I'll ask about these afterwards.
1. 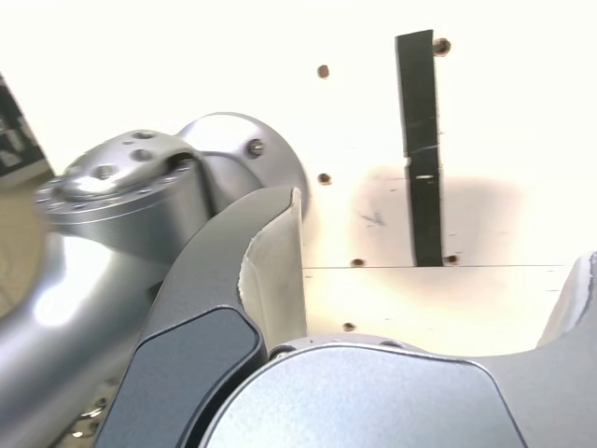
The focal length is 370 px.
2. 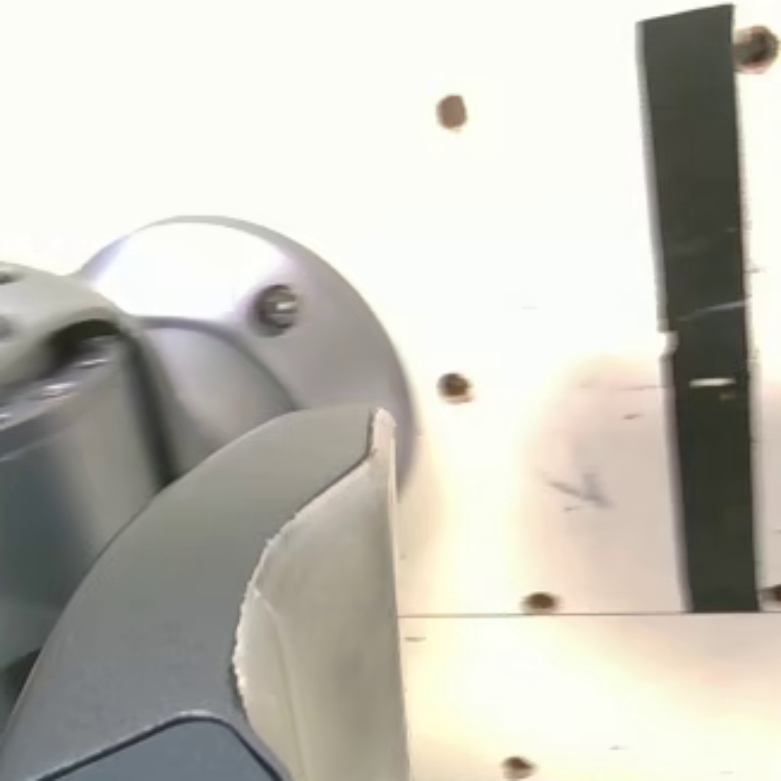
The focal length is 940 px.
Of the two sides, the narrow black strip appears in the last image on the right.
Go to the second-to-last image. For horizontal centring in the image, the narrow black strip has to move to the left.
